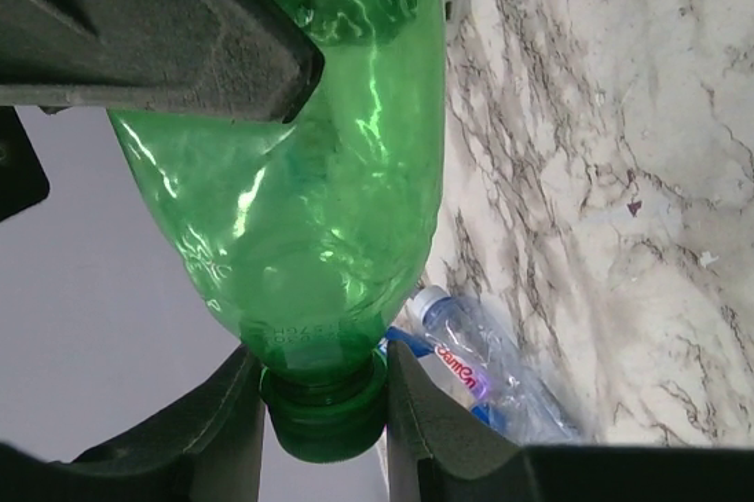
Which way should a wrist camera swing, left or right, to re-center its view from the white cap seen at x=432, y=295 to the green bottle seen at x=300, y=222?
left
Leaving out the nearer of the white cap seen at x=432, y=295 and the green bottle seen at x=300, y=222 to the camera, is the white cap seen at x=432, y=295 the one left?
yes
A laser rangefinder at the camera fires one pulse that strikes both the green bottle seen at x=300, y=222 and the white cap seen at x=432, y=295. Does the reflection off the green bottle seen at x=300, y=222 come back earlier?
yes
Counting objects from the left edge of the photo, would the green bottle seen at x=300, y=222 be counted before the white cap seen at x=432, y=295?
yes
